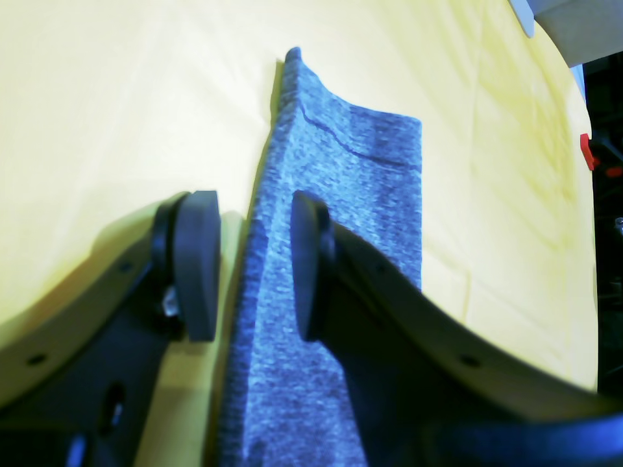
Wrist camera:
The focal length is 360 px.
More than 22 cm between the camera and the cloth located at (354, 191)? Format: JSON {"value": false}
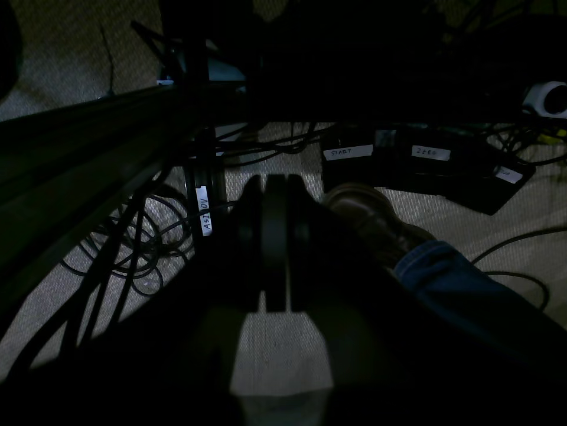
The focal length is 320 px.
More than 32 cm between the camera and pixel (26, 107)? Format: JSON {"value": true}
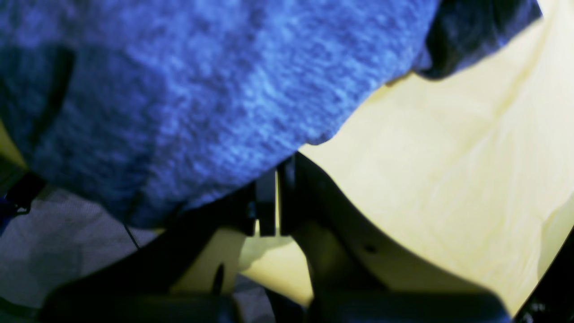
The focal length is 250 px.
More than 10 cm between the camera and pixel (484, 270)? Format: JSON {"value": true}
